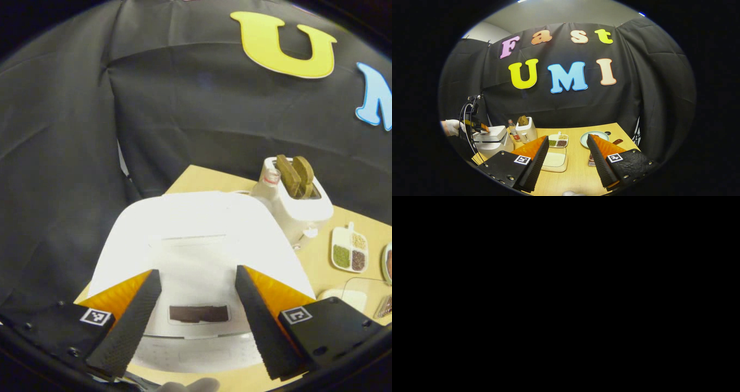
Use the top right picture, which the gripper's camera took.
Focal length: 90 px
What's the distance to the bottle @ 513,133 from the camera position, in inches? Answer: Roughly 19.5in
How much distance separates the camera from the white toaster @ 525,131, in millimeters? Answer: Roughly 482mm
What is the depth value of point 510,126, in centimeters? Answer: Roughly 49.6cm
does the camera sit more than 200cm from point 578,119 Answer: No
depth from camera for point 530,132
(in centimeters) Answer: Roughly 50.4cm
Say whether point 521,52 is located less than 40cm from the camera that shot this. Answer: No
